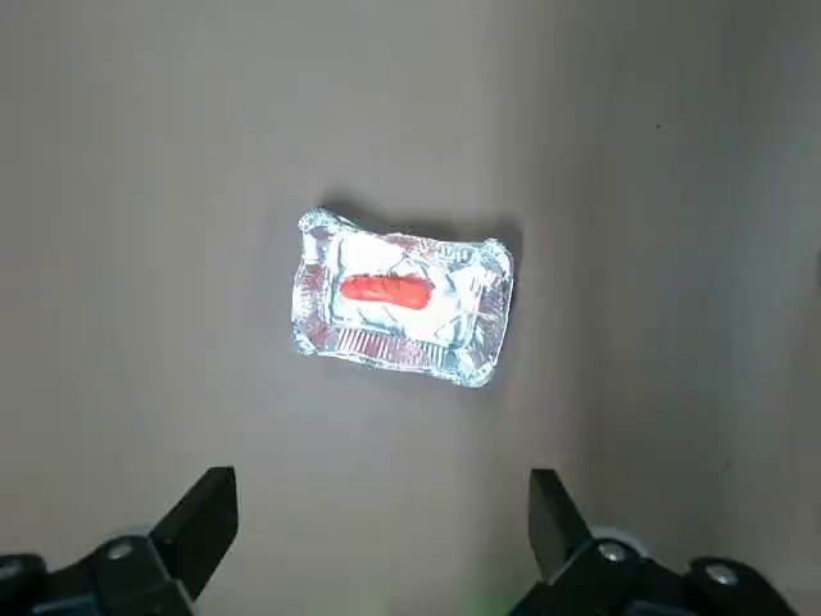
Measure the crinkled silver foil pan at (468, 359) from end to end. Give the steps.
Physical size ≈ 22.0 cm
Edge pixels: (295, 280), (507, 317)
Size in the image = sqrt((507 - 295)^2 + (317 - 280)^2) = 215 px
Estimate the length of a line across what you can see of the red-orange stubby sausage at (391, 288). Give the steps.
Physical size ≈ 9.2 cm
Edge pixels: (343, 280), (430, 295)
Size in the image = sqrt((430 - 343)^2 + (295 - 280)^2) = 88 px
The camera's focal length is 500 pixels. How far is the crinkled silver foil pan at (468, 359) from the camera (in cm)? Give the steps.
Depth = focal length * physical size / size in the image = 500 * 22.0 / 215 = 51.2 cm
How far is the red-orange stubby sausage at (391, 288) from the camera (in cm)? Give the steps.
Depth = focal length * physical size / size in the image = 500 * 9.2 / 88 = 52.3 cm
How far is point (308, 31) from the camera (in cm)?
49.8
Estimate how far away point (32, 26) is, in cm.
51.3
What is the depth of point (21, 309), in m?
0.59
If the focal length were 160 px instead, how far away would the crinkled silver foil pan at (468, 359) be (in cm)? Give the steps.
Depth = focal length * physical size / size in the image = 160 * 22.0 / 215 = 16.4 cm
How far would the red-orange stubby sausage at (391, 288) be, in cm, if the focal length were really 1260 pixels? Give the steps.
Depth = focal length * physical size / size in the image = 1260 * 9.2 / 88 = 131.7 cm
